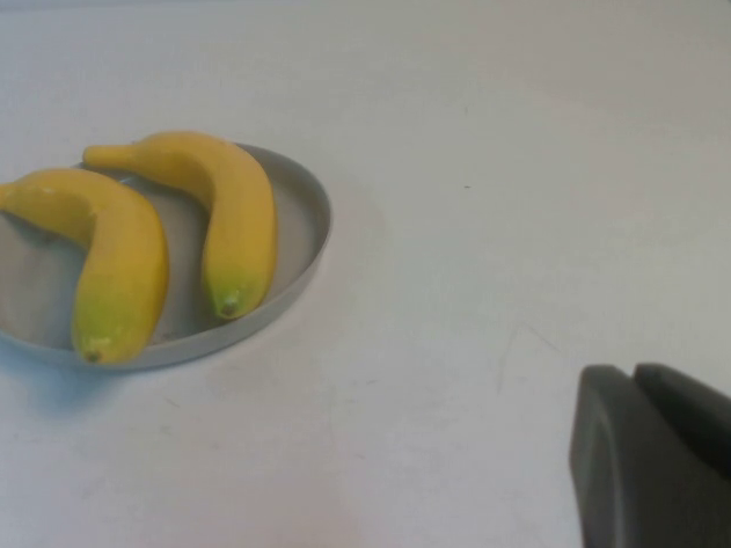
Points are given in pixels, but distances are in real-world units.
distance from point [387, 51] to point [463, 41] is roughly 6.7 cm
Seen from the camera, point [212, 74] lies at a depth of 57.3 cm.
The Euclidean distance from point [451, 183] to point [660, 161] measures 13.2 cm.
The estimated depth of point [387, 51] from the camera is 59.8 cm.
